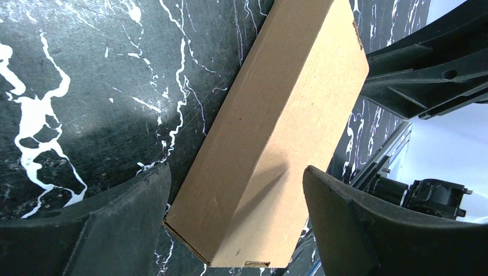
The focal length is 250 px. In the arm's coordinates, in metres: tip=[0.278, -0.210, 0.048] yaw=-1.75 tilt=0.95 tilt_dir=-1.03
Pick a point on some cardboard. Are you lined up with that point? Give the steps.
Cardboard: at (237, 215)
Going straight down, the gripper lands at: (235, 169)
Error right in the picture ≈ -0.016 m
Error up in the picture ≈ -0.016 m
Picture right, in the arm's axes = (cos(yaw), sin(yaw)) = (cos(-1.75), sin(-1.75)) = (-0.178, -0.984)
Picture up, in the arm's axes = (-sin(yaw), cos(yaw)) = (0.984, -0.178)
Move = error right × picture right + error up × picture up = -0.016 × (-0.178, -0.984) + (-0.016) × (0.984, -0.178) = (-0.013, 0.019) m
Target = tip + move = (0.278, -0.210) + (-0.013, 0.019) = (0.265, -0.191) m
Length of the move = √((-0.013)² + 0.019²) = 0.023 m
Lined up (within 0.02 m)? 0.023 ≥ 0.02, so no
